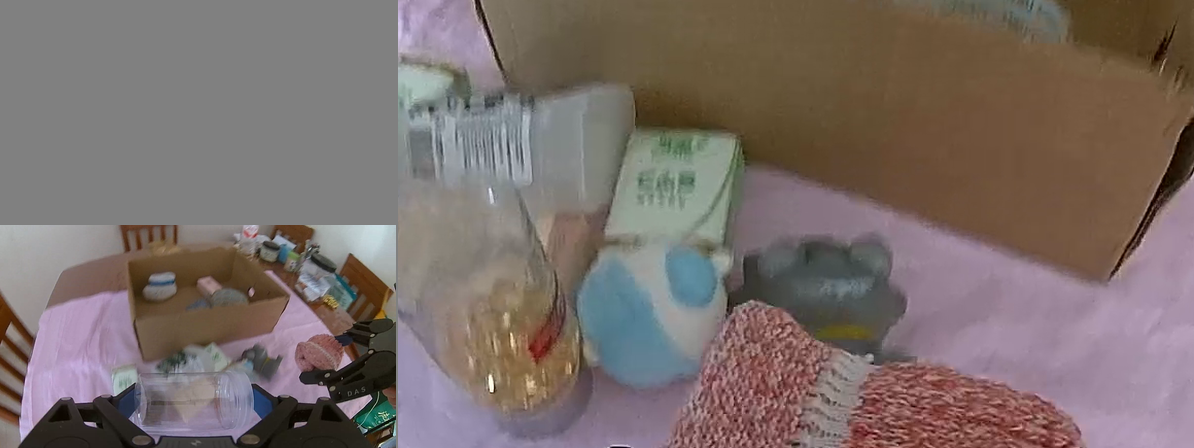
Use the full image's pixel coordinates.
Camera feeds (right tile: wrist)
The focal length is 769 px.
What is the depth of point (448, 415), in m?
0.246
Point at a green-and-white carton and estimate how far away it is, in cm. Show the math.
Location: (676, 191)
Edges: (616, 185), (734, 190)
Apparent size = √((734 - 616)² + (190 - 185)²) = 118 px
True size ≈ 4.5 cm
Depth = focal length · true size / apparent size = 769 · 4.5 / 118 = 29.3 cm
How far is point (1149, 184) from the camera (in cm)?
23.3
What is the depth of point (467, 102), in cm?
25.2
